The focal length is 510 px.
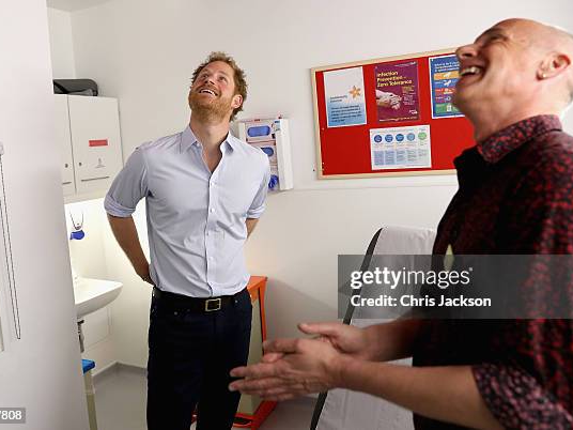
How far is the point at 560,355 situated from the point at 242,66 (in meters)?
2.70

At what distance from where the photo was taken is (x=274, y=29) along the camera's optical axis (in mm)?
2954

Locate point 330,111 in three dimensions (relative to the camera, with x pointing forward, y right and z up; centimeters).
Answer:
(288, 25, 59)

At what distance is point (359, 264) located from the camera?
2.91 m

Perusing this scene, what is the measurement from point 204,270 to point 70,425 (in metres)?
0.76

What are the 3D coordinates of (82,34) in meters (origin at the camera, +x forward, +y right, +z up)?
(3.53, -1.43, 1.26)

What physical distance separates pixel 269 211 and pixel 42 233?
157cm

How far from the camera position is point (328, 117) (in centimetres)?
289

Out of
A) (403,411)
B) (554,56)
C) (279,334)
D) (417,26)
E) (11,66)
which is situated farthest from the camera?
(279,334)

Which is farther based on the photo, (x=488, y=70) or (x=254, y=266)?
(x=254, y=266)

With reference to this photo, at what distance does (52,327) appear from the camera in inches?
70.3

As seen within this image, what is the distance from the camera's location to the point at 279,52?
9.69 feet

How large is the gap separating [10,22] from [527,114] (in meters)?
1.56

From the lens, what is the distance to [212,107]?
2.01m

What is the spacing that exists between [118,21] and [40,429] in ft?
8.70

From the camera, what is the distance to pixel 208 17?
10.3 feet

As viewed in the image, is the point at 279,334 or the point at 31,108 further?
the point at 279,334

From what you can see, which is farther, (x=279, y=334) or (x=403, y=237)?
(x=279, y=334)

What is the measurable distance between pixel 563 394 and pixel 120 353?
11.6 feet

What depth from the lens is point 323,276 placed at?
119 inches

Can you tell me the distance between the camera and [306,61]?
2.90m

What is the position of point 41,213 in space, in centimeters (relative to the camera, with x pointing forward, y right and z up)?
(174, -85, 1)

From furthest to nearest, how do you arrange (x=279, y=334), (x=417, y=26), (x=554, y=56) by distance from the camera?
(x=279, y=334) > (x=417, y=26) > (x=554, y=56)
